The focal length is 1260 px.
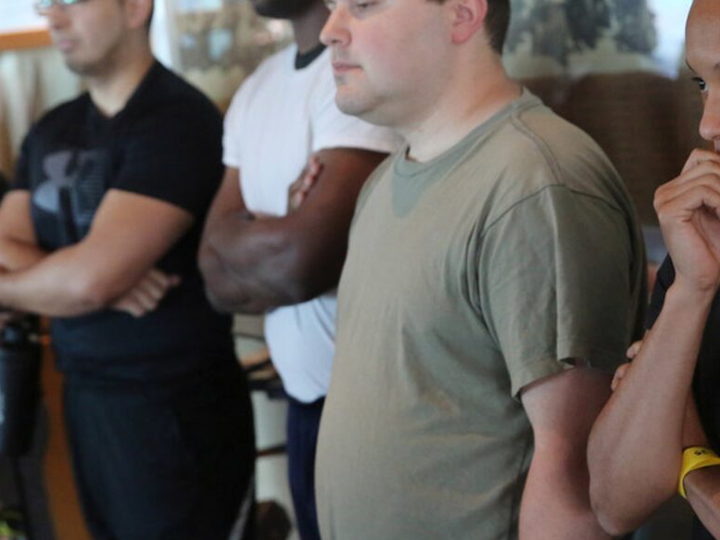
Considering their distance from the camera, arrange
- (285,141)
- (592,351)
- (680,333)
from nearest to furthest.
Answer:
(680,333) → (592,351) → (285,141)

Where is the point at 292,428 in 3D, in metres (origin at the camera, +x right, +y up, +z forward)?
(-0.12, -0.27, 2.16)

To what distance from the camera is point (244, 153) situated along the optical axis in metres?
2.18

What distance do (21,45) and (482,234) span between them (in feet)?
8.86

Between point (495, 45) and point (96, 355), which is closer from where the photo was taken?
point (495, 45)

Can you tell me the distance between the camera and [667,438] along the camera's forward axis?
119 centimetres

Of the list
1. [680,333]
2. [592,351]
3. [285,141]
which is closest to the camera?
[680,333]

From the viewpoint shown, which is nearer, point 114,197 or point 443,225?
point 443,225

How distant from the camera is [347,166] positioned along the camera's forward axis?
6.35 feet

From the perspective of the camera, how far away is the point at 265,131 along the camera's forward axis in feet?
7.02

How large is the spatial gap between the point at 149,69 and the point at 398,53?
0.98 meters

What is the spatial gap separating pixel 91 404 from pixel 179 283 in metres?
0.29

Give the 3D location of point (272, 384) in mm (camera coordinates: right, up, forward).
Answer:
(-197, -260, 2856)

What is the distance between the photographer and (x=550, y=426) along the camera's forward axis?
4.60 feet

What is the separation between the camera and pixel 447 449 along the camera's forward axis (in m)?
1.49

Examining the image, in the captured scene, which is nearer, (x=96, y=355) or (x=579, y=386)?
(x=579, y=386)

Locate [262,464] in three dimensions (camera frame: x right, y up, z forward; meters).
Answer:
(-0.27, -0.54, 3.51)

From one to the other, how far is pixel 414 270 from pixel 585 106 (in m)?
0.73

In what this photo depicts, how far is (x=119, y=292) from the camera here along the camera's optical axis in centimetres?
224

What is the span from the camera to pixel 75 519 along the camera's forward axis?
344 cm

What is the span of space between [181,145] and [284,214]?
1.18ft

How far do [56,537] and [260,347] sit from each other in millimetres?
711

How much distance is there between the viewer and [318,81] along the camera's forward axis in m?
2.05
